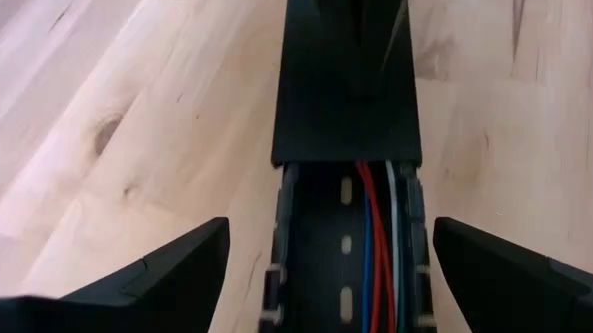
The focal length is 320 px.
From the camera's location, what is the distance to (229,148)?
16.9 centimetres

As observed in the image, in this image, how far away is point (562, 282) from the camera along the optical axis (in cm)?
6.1

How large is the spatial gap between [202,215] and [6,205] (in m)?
0.12

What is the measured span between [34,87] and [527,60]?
29.1cm

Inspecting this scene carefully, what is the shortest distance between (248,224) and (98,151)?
0.10 metres

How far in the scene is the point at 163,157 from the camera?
0.17 meters

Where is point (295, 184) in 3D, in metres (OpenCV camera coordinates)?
(0.000, 0.007, 0.128)

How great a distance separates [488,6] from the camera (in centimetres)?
17.8

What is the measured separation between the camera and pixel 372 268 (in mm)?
119

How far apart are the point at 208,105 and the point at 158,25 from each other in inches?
3.15

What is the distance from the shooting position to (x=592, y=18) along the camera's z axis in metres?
0.16

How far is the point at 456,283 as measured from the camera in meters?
0.09

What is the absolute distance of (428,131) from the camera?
6.04 inches

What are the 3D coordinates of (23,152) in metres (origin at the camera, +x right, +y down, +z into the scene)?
(-0.159, -0.008, 0.192)

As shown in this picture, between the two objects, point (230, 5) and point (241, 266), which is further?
point (230, 5)

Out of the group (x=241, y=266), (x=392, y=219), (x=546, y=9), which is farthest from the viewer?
(x=546, y=9)

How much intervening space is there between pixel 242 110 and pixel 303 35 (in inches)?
2.16

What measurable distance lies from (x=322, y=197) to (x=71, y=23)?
22.7 cm

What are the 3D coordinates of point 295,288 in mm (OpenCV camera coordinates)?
(0, 46, 121)

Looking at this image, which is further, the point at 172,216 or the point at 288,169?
the point at 172,216

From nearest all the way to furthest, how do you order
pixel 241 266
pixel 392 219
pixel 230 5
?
pixel 392 219 → pixel 241 266 → pixel 230 5

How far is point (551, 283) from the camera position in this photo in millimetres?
61

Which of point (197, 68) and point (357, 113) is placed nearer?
point (357, 113)
